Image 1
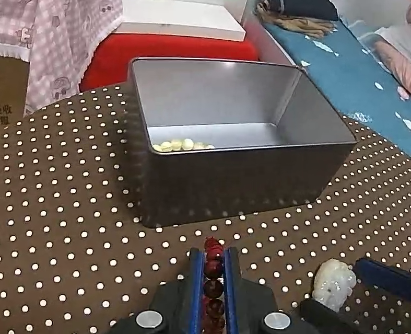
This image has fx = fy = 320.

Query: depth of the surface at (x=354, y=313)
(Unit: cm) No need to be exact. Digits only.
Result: 19
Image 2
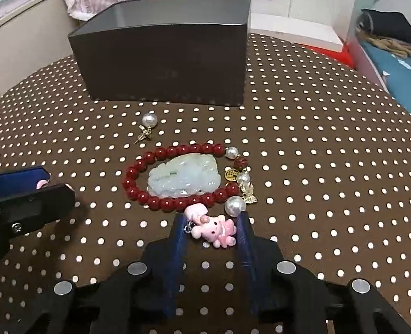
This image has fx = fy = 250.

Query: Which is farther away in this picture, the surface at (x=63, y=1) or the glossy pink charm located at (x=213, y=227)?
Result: surface at (x=63, y=1)
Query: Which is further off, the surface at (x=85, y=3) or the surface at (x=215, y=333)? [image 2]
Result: surface at (x=85, y=3)
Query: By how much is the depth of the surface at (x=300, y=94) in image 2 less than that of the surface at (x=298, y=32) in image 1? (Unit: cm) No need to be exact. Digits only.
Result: 110
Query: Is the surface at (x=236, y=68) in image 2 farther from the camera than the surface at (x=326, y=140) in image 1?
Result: No.
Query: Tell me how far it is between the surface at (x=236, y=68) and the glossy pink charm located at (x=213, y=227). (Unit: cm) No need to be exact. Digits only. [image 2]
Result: 11
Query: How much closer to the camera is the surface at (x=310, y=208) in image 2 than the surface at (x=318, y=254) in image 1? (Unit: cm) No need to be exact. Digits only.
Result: 8
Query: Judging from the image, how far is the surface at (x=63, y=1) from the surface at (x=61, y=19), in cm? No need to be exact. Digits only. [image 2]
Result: 7
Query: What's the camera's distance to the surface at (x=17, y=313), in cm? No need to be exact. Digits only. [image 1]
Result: 15
